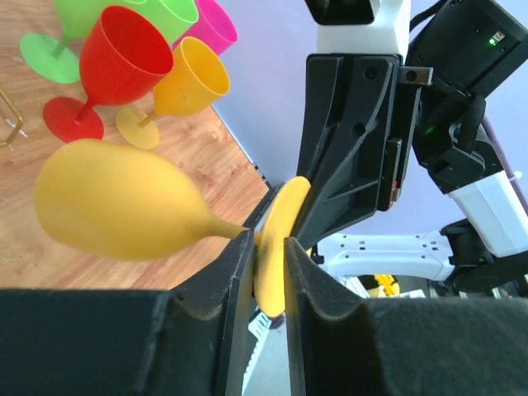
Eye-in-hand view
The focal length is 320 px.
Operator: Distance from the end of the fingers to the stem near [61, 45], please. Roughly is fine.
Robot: about 44 centimetres
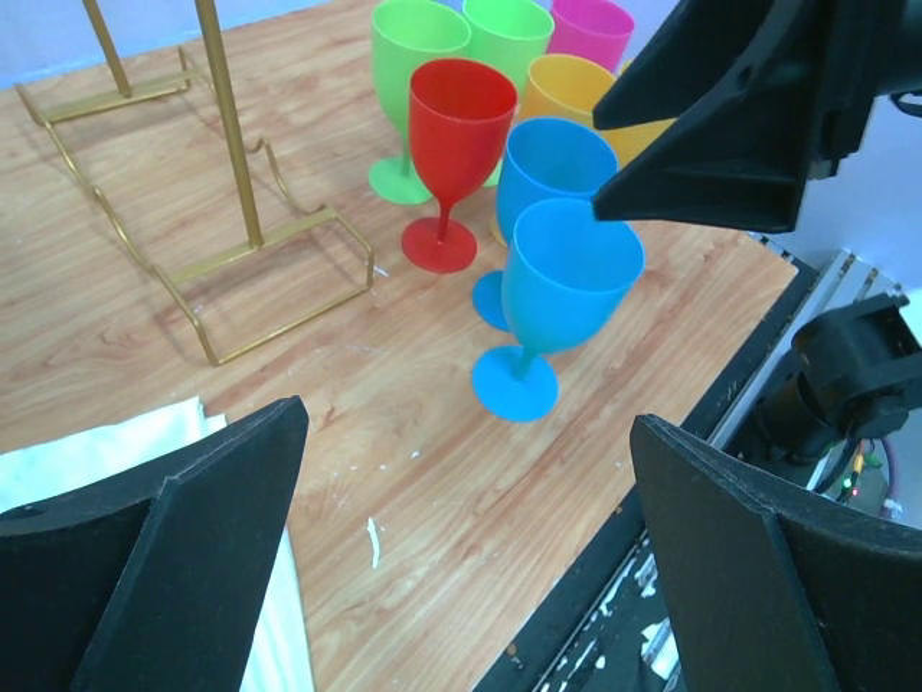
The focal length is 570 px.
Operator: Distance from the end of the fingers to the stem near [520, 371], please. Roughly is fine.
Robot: about 32 centimetres
